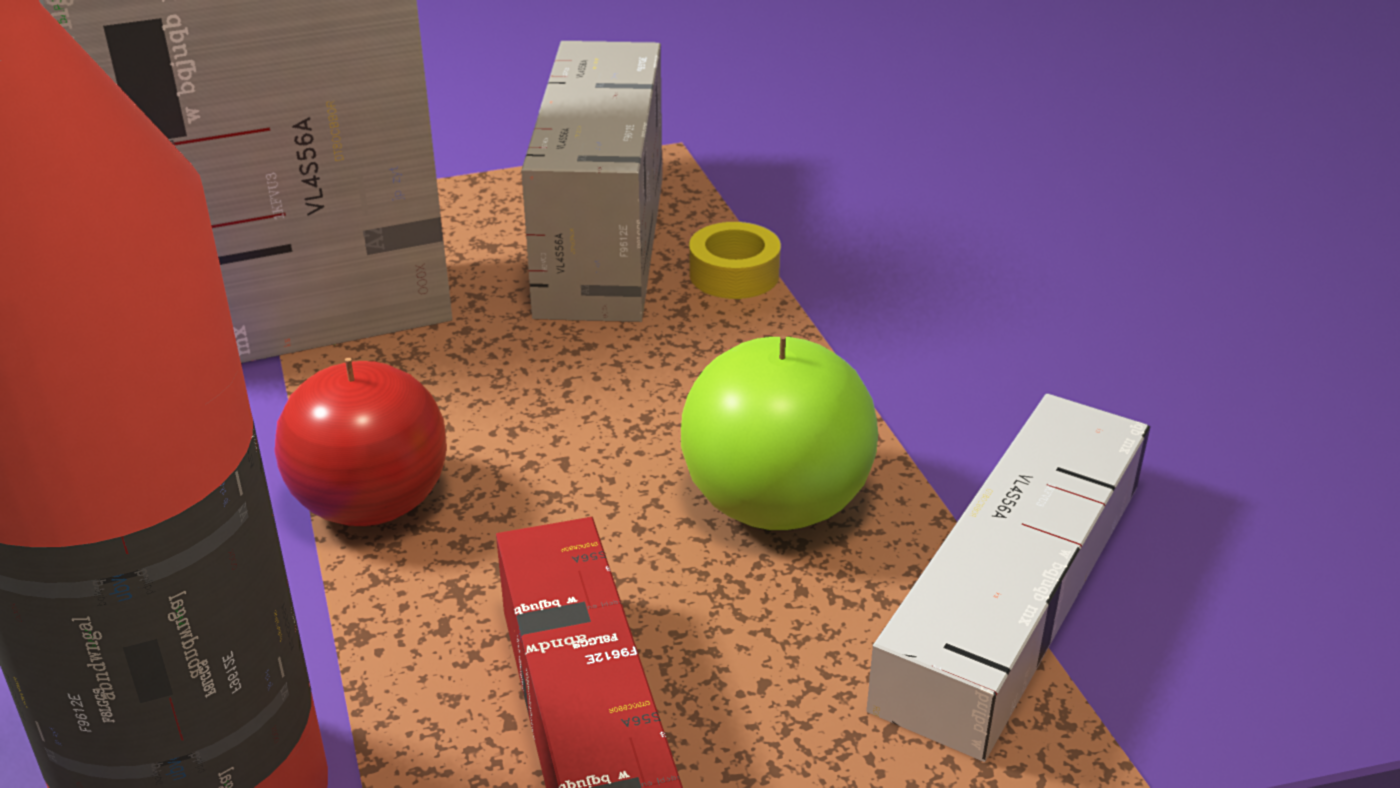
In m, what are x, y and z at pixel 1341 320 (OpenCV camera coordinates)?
(0.332, -0.038, 0.775)

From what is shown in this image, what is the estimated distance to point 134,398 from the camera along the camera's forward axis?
0.384 meters

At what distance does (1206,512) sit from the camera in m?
0.650

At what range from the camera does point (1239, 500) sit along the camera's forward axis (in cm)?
65.7

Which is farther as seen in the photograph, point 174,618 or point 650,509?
point 650,509

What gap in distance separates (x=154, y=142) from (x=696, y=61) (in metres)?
0.692

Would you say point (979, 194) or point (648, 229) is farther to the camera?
point (979, 194)

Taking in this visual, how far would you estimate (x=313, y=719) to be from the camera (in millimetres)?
509

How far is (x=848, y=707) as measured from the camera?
1.826 ft

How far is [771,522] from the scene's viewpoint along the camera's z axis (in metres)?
0.611

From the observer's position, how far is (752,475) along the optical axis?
594 millimetres

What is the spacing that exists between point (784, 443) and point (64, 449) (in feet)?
0.935

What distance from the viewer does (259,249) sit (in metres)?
0.707

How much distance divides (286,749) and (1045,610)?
10.67 inches

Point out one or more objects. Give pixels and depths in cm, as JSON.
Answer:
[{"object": "box", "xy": [1006, 577], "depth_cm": 56.2}]

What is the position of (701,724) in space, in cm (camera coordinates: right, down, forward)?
(0.1, 12.1, 55.0)

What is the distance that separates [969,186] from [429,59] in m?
0.396

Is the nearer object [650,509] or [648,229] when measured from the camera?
[650,509]
